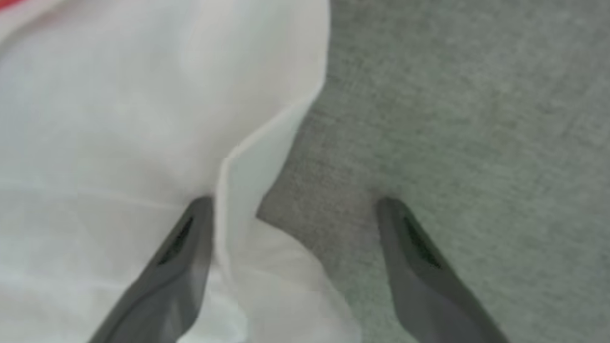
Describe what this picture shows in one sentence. A blurry close-up shows a piece of white fabric with a raised fold lying on a grey surface, with two dark gripper fingers at the bottom edge.
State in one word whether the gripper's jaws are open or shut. Open
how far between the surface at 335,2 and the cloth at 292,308 ~7.1 cm
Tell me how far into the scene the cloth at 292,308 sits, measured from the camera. ~10.2 cm
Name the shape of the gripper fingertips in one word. Rounded
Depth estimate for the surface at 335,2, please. ~7.9 cm
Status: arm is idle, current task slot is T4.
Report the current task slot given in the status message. Task slot T4
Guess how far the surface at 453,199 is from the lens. ~9.5 cm
